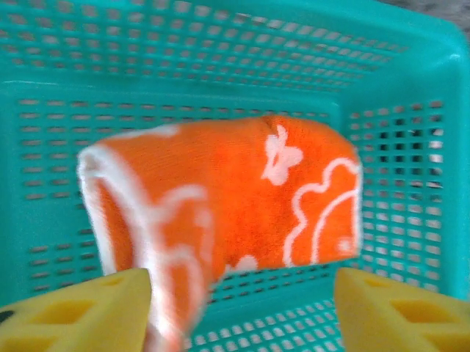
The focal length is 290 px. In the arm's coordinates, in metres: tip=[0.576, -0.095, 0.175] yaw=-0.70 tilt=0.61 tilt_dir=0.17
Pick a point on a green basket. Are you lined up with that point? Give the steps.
Green basket: pixel (93, 70)
Where the gripper would land if lowered straight down: (181, 234)
Gap right in the image ≈ -0.050 m
Gap up in the image ≈ 0.107 m
Image right, in the arm's axes = (cos(yaw), sin(yaw)) = (cos(-0.70), sin(-0.70)) = (0.765, -0.644)
Image up, in the arm's axes = (-sin(yaw), cos(yaw)) = (0.644, 0.765)
Move = gap right * image right + gap up * image up = -0.050 * (0.765, -0.644) + 0.107 * (0.644, 0.765) = (0.031, 0.114) m
Goal = tip + move = (0.576, -0.095) + (0.031, 0.114) = (0.607, 0.019) m
Length of the move = sqrt(0.031^2 + 0.114^2) = 0.118 m
Lined up (within 0.02 m)? 0.118 >= 0.02, so no
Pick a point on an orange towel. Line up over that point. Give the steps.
Orange towel: pixel (192, 202)
Where the gripper would land if lowered straight down: (181, 234)
Gap right in the image ≈ 0.007 m
Gap up in the image ≈ 0.019 m
Image right, in the arm's axes = (cos(yaw), sin(yaw)) = (cos(-0.70), sin(-0.70)) = (0.765, -0.644)
Image up, in the arm's axes = (-sin(yaw), cos(yaw)) = (0.644, 0.765)
Move = gap right * image right + gap up * image up = 0.007 * (0.765, -0.644) + 0.019 * (0.644, 0.765) = (0.018, 0.010) m
Goal = tip + move = (0.576, -0.095) + (0.018, 0.010) = (0.594, -0.085) m
Length of the move = sqrt(0.018^2 + 0.010^2) = 0.021 m
Lined up before the move (within 0.02 m)? 0.021 >= 0.02, so no
